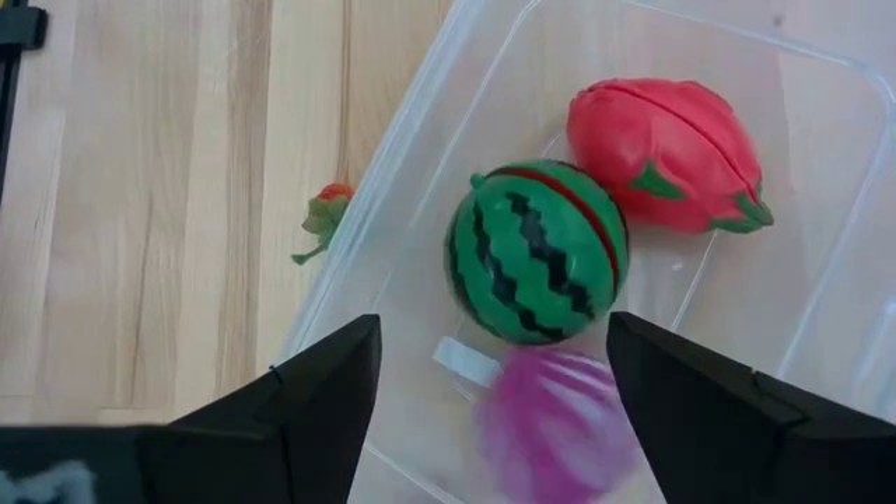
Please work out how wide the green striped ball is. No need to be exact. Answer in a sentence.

Side to side, the width of the green striped ball is about 59 mm.

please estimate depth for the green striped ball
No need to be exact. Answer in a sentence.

The camera sees the green striped ball at a depth of 132 mm.

